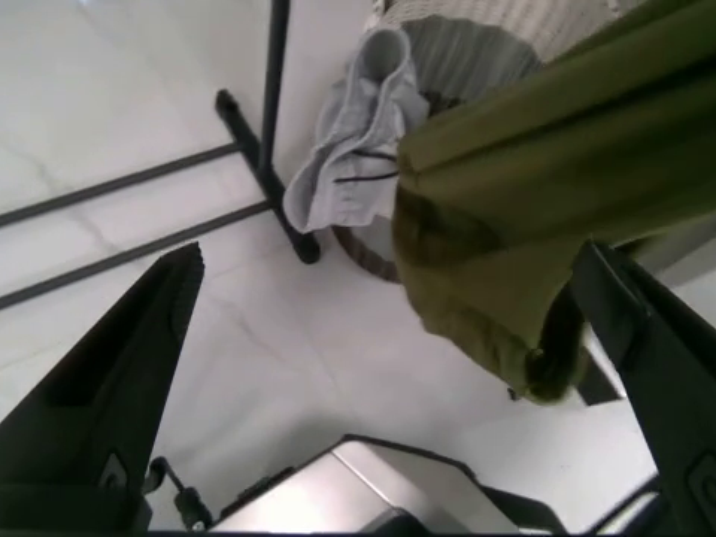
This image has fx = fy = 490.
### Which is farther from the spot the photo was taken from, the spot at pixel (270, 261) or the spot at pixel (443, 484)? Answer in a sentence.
Looking at the spot at pixel (270, 261) and the spot at pixel (443, 484), the one further back is the spot at pixel (270, 261).

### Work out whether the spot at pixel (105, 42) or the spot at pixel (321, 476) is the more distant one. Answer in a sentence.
Of the spot at pixel (105, 42) and the spot at pixel (321, 476), the one farther from the camera is the spot at pixel (105, 42).

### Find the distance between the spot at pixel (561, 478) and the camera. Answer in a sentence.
The spot at pixel (561, 478) lies at roughly 0.865 meters from the camera.

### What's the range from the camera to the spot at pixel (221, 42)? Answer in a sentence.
The depth of the spot at pixel (221, 42) is 1.083 meters.

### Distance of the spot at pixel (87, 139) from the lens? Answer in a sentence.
Looking through the camera, the spot at pixel (87, 139) is about 0.910 meters away.

